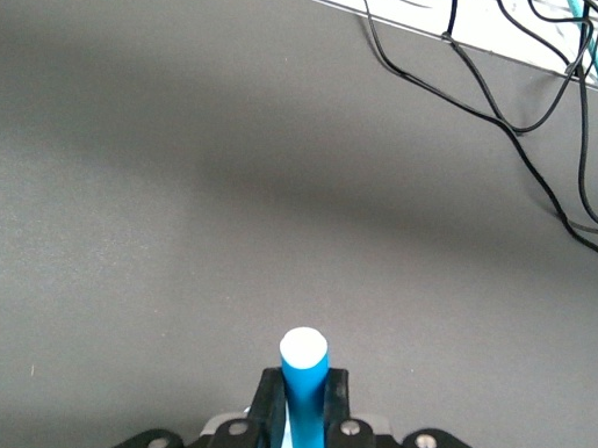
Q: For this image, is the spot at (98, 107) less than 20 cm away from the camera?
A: No
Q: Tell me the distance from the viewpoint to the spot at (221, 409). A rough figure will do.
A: 30 cm
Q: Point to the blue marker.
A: (304, 412)
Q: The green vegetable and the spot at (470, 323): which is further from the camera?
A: No green vegetable visible
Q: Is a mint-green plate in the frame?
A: No
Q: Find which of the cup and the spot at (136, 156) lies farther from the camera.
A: No cup visible
